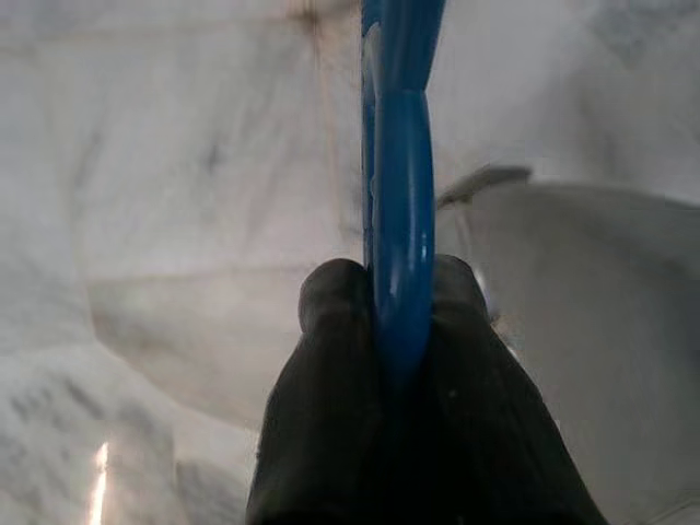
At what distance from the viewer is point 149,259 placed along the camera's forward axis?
576 millimetres

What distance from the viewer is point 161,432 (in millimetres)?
625

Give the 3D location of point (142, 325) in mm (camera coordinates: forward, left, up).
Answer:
(592, 281, -77)

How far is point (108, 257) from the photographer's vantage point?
580 millimetres

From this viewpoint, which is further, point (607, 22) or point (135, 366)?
point (135, 366)

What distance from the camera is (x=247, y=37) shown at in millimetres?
526

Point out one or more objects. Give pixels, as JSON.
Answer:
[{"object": "blue hanger", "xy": [398, 164]}]

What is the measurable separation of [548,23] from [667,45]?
142mm

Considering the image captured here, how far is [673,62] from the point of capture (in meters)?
0.511

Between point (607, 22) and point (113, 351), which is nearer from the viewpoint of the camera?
point (607, 22)

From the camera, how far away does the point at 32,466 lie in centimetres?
62.5

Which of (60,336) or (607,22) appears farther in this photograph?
(60,336)

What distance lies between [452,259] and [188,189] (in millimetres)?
531

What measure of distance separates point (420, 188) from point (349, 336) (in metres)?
0.024

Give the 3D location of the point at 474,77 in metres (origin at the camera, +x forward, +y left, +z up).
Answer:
(0.520, -0.150, 0.230)

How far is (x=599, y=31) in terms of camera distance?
507 mm

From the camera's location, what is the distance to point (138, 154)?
1.834 feet

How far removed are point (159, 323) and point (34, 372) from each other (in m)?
0.200
